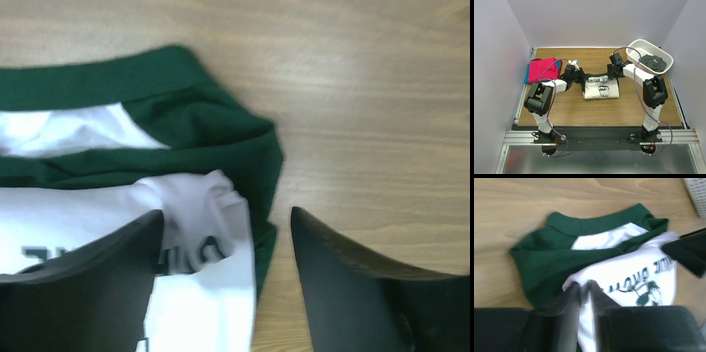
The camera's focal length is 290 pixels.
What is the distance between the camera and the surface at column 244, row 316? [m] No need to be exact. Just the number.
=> 0.19
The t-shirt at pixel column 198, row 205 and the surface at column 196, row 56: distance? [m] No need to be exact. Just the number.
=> 0.09
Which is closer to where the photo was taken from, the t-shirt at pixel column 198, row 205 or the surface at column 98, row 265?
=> surface at column 98, row 265
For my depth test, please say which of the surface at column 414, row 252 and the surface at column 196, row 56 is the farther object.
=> surface at column 414, row 252
